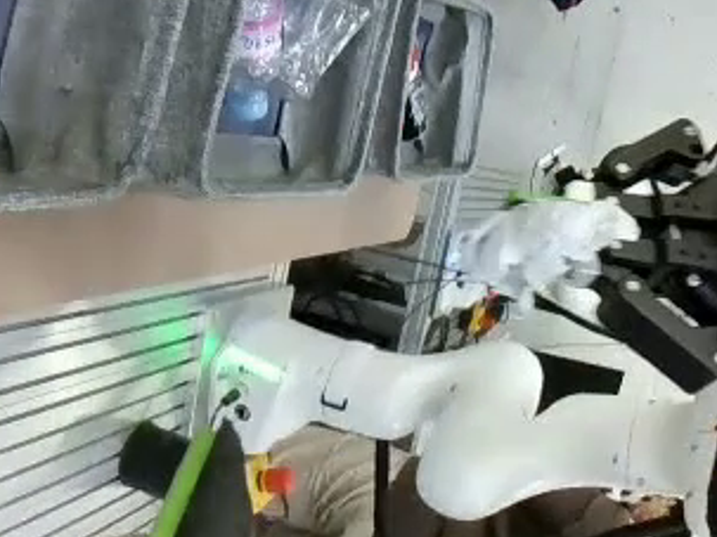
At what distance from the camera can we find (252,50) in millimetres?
593

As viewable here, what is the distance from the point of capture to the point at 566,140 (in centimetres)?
364.5

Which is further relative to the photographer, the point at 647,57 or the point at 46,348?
the point at 647,57

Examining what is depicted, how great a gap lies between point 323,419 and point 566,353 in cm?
213.1

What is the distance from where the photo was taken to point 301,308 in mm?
2545

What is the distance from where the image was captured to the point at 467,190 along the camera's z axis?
229.3 centimetres

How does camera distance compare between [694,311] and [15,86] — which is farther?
[15,86]

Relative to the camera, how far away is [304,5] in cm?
64.3

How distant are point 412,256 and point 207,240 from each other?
153.4 centimetres

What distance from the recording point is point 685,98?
3.452m

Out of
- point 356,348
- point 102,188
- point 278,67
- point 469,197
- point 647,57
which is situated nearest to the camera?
point 102,188

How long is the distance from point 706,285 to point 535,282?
0.245ft

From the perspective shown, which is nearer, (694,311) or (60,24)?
(694,311)

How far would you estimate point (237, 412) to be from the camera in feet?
3.567

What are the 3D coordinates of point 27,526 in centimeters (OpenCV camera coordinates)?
(-33.4, 25.9, 79.3)

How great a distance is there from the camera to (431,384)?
1.043 m

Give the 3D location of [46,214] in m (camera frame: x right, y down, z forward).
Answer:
(-0.194, -0.032, 0.509)

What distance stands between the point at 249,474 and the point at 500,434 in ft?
1.263

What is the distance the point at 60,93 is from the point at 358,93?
1.161 ft

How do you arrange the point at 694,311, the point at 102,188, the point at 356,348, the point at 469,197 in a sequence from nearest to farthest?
the point at 694,311 → the point at 102,188 → the point at 356,348 → the point at 469,197

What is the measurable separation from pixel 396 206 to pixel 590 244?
0.842 metres

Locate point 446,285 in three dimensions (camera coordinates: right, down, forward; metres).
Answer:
(0.225, 0.044, 2.209)

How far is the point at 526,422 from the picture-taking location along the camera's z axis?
0.967 metres
